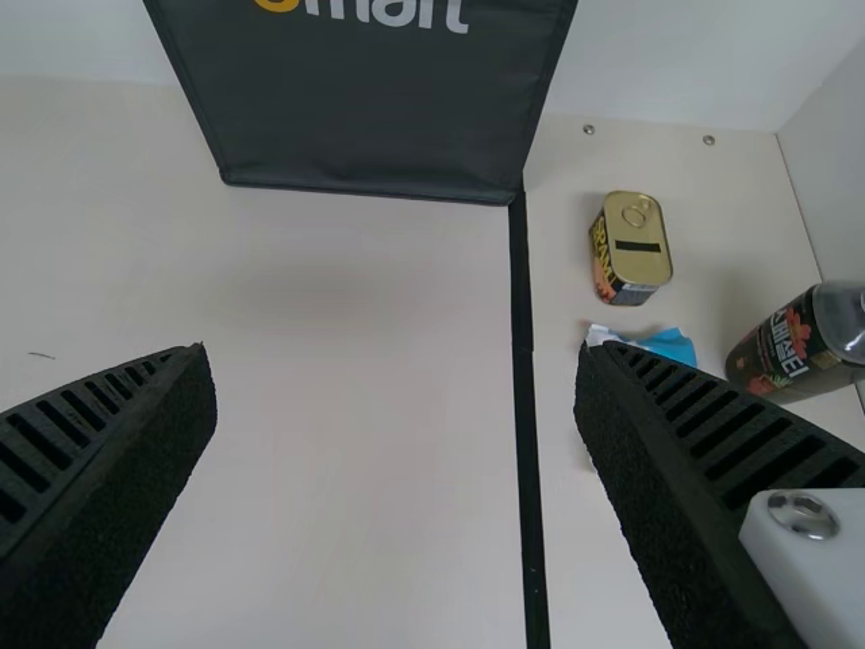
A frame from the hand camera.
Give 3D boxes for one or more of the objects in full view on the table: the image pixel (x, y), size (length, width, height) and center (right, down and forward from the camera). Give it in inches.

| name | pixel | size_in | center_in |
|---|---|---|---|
| spam can | [631, 257] | [3.9, 2.4, 1.8] | [7.0, -2.6, 19.4] |

